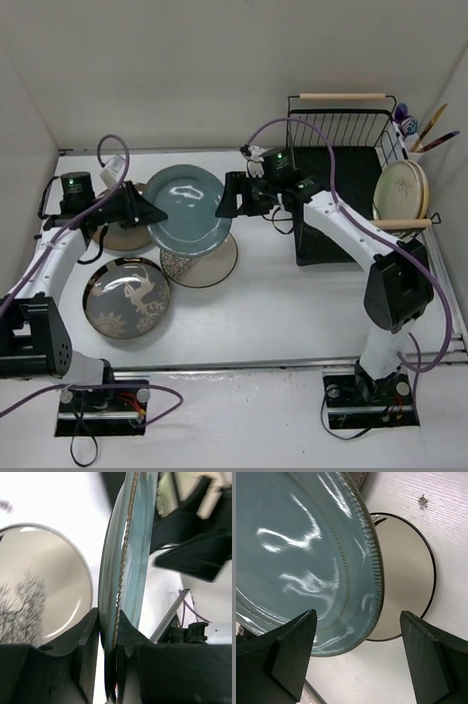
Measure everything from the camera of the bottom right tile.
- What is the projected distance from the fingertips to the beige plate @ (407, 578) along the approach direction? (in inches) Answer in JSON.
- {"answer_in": 4.9}
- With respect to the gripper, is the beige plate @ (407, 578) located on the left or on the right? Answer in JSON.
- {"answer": "right"}
